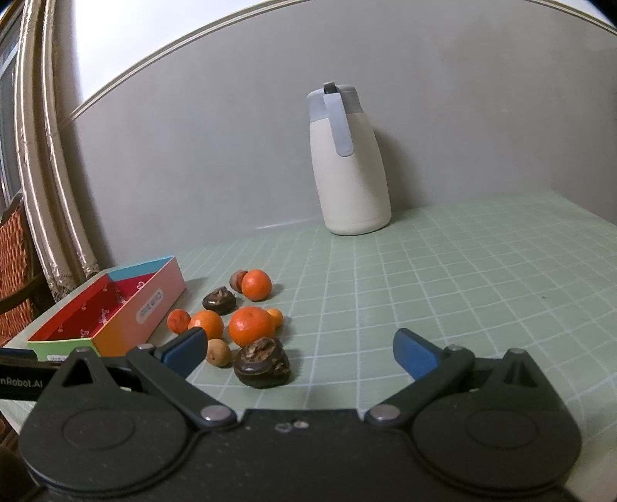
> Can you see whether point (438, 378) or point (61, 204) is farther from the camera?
point (61, 204)
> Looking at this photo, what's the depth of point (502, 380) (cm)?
~6.0 cm
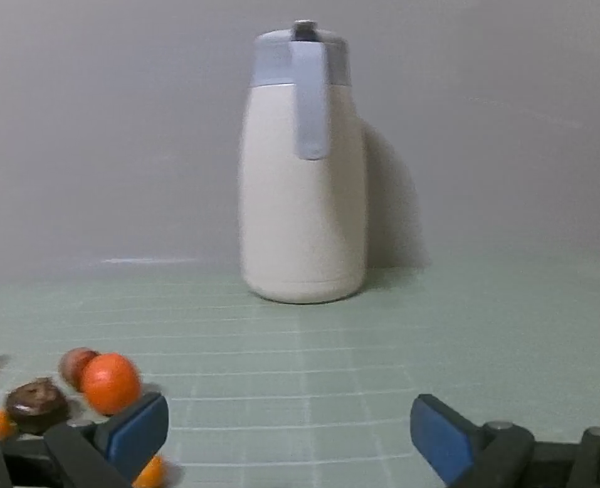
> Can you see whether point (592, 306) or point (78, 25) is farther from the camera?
point (78, 25)
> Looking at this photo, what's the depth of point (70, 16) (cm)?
~50.3 cm
